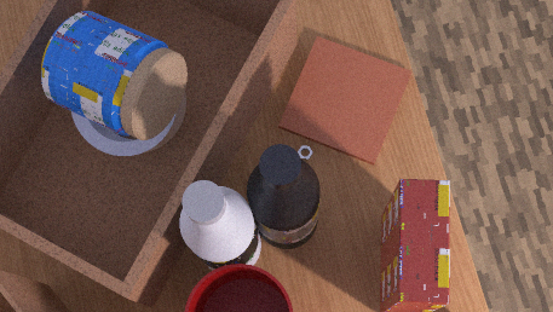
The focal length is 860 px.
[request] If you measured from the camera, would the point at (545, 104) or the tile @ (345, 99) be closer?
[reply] The tile @ (345, 99).
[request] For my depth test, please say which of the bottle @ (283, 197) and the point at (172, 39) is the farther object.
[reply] The point at (172, 39).
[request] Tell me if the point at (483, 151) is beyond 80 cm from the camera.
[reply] Yes.
